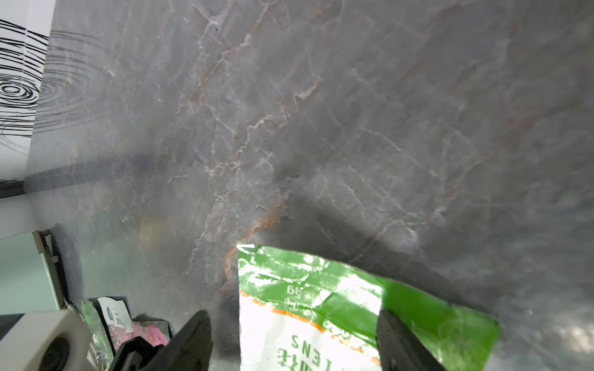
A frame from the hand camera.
Q1. how far the spot at pixel (228,112) from the spot at pixel (397,266)
I need it in cm.
A1. 11cm.

Q2. Tell me the distance between the camera and the spot at pixel (310,270). I need it in cm.
A2. 11cm.

Q3. Estimate the camera's range to the spot at pixel (228,112). I need it in cm.
A3. 14cm.

Q4. What depth would a depth sensor at the camera report for the spot at pixel (384,254)? I need it in cm.
A4. 10cm.

Q5. Check whether the spot at pixel (87,357) lies at a greater depth than the spot at pixel (397,266).
A5. Yep.

Q6. From where this photo was taken, how far away is the spot at pixel (271,188)? I need it in cm.
A6. 13cm.

